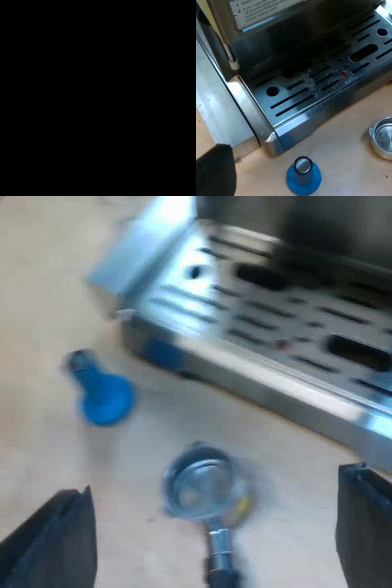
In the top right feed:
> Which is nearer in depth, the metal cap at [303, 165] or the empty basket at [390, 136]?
The metal cap, I think.
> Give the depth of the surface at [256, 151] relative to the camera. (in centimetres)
The depth is 39.2 cm.
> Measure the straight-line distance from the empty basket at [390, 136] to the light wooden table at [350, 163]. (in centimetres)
It's about 7.5 cm.
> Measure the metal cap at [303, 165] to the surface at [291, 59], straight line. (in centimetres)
Around 18.4 cm.
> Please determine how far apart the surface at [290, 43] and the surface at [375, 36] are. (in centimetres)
Straight line: 14.8 cm.
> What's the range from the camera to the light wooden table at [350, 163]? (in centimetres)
The camera is 37.4 cm from the light wooden table at [350, 163].
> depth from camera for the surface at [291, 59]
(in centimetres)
Maybe 41.3 cm.
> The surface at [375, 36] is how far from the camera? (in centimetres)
42.8 cm from the camera.
